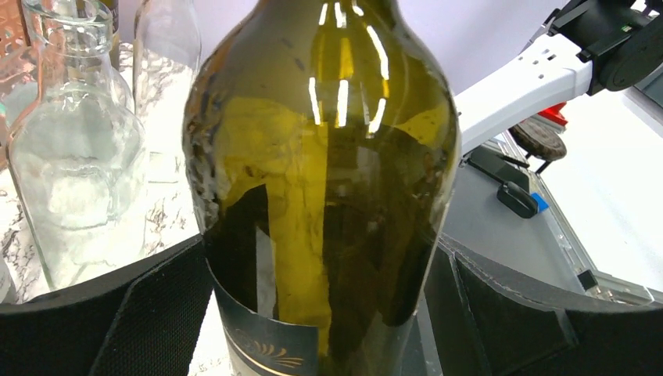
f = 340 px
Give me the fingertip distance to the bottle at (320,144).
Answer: ~3.2 inches.
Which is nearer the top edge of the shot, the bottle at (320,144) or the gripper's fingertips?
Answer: The bottle at (320,144).
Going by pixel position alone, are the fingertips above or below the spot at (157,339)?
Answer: Above.
